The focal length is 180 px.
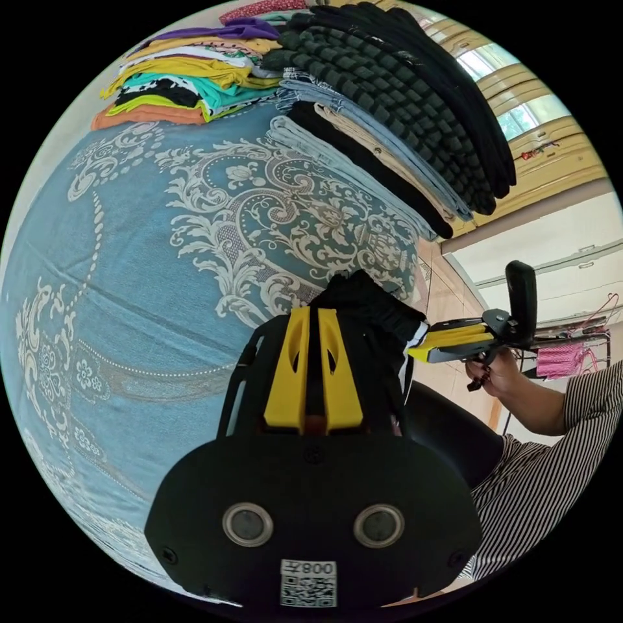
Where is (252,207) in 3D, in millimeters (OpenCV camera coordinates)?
(-92, -161, 233)

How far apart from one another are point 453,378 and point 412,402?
1765mm

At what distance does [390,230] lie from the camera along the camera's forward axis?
32.8cm

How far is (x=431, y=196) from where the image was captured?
0.27 meters

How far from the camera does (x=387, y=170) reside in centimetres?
26.6

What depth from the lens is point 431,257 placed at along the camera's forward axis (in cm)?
152.3

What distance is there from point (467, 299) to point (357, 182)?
2.32 m

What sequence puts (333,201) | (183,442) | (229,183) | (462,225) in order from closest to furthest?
(183,442) < (229,183) < (333,201) < (462,225)

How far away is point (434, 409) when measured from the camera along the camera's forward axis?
281mm

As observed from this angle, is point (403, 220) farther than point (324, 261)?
Yes

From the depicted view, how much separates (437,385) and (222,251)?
177.6cm

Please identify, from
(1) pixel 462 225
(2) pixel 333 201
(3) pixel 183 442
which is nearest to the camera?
(3) pixel 183 442

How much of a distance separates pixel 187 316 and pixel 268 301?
0.10 m

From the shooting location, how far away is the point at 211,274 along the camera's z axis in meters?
0.20

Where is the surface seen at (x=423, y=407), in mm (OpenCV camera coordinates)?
(204, 169, 283)

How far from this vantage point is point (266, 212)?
240 mm

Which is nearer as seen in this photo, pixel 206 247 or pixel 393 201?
pixel 206 247

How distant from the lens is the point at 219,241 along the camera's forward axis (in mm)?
212

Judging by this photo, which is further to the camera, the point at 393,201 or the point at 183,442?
the point at 393,201

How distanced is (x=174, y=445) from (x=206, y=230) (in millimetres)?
288

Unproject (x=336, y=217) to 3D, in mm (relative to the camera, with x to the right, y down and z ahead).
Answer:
(37, -170, 284)

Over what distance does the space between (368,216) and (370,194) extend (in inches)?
2.87

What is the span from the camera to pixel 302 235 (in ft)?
0.84
